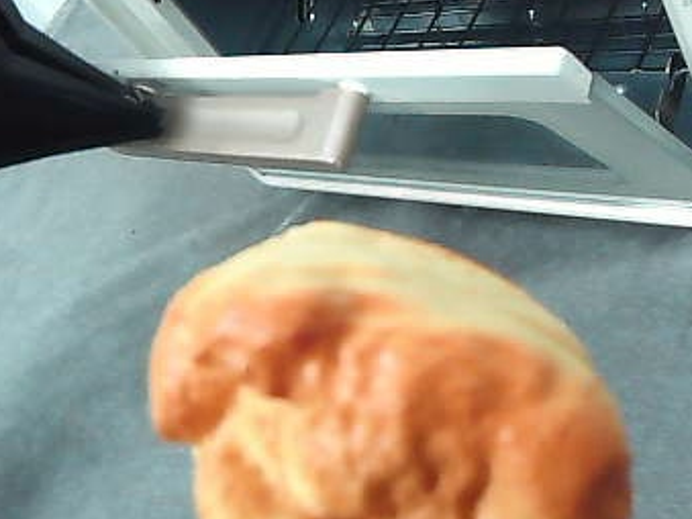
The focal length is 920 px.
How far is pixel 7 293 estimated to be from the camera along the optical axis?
0.703m

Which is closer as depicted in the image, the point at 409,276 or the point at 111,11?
the point at 409,276

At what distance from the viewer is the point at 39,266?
0.699 m

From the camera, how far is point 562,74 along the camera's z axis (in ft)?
0.964

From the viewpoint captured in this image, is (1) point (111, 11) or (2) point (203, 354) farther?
(1) point (111, 11)

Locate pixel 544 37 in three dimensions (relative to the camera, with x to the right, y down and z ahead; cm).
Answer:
(9.0, -10.1, 42.2)

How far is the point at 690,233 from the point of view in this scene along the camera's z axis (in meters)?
0.416

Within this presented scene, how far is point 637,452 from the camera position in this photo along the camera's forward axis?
14.61 inches

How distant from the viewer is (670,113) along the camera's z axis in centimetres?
36.2

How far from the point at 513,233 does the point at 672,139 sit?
0.441 feet

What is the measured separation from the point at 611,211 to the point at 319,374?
353 millimetres

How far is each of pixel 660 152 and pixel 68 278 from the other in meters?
0.456

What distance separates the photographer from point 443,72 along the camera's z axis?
1.049ft

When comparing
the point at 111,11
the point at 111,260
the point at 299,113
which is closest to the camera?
the point at 299,113

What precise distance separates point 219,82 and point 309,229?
29.2cm

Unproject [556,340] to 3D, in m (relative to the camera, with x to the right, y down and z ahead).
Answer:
(0.021, 0.008, 0.092)

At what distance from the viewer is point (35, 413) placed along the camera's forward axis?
598mm

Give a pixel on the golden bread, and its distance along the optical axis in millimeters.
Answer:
(388, 458), 78 millimeters
